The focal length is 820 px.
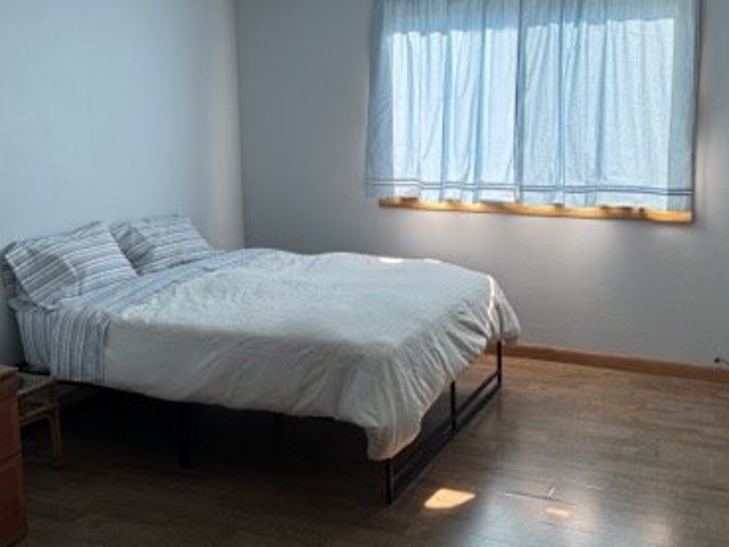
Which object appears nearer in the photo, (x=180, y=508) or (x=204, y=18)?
(x=180, y=508)

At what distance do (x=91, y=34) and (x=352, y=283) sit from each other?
192cm

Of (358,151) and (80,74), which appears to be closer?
(80,74)

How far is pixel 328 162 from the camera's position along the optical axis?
532 centimetres

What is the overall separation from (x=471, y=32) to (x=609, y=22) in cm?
80

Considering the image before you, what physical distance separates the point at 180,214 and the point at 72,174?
2.82ft

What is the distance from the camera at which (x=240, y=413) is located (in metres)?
4.33

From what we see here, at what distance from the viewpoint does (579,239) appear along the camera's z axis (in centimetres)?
466

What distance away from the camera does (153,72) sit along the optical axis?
4.76 metres

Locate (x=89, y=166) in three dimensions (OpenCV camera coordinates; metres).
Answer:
(-1.46, -0.58, 4.44)

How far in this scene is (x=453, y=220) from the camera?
16.5 ft

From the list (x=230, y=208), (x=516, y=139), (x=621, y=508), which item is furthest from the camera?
(x=230, y=208)

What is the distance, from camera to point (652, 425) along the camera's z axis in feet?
12.8

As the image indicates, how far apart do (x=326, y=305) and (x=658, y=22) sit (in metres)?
2.33

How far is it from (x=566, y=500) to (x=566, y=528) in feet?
0.69

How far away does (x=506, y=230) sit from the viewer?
4866 mm

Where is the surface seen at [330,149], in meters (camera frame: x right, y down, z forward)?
(-0.21, -0.81, 5.29)

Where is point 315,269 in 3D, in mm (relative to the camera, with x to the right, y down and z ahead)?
(-261, -27, 4450)

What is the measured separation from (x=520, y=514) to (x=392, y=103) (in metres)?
2.70

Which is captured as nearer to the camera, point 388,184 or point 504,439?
point 504,439

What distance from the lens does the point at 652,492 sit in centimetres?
327

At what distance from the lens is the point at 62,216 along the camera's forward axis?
14.2 ft

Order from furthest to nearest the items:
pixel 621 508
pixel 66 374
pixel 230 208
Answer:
pixel 230 208 > pixel 66 374 > pixel 621 508
